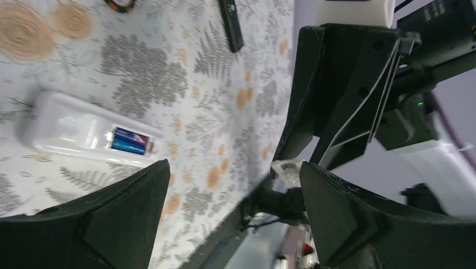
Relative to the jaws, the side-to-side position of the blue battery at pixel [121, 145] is 11cm to the left.
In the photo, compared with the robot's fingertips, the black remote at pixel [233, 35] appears higher.
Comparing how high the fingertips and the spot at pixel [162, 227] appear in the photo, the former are higher.
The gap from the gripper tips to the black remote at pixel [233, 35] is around 34cm.
